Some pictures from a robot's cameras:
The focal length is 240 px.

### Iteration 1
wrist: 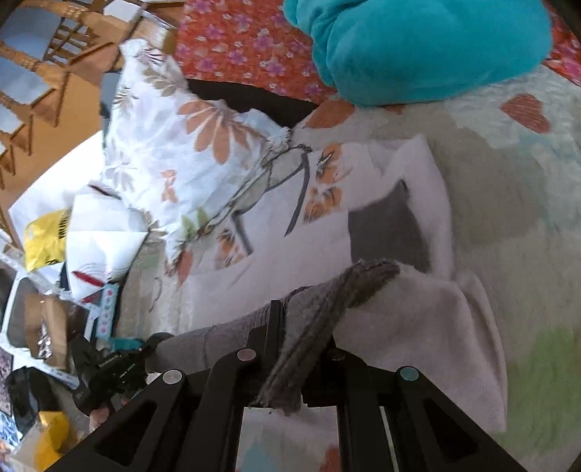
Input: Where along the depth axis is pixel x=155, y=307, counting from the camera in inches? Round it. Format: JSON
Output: {"result_in": 22}

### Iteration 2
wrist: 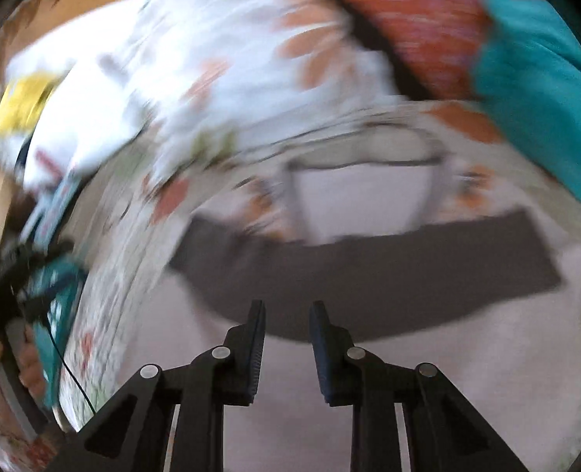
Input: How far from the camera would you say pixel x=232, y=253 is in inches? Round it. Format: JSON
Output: {"result_in": 9}
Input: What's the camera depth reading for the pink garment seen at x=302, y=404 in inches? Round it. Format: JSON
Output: {"result_in": 5}
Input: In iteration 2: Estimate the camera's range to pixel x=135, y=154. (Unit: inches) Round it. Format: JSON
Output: {"result_in": 21}
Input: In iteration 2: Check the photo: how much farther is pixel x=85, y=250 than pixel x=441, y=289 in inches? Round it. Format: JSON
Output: {"result_in": 10}
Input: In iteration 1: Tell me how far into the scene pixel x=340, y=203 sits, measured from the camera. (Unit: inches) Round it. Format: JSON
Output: {"result_in": 10}
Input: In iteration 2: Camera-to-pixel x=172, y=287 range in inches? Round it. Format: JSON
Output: {"result_in": 10}
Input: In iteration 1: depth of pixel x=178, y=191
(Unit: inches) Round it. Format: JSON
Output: {"result_in": 17}
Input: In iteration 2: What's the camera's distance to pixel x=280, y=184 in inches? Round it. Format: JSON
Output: {"result_in": 10}
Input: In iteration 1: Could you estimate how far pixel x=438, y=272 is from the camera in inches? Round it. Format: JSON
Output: {"result_in": 6}
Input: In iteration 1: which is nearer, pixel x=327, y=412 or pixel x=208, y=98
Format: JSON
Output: {"result": "pixel x=327, y=412"}
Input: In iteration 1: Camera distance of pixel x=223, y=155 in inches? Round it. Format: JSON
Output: {"result_in": 15}
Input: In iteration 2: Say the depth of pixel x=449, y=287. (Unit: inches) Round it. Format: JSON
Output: {"result_in": 6}
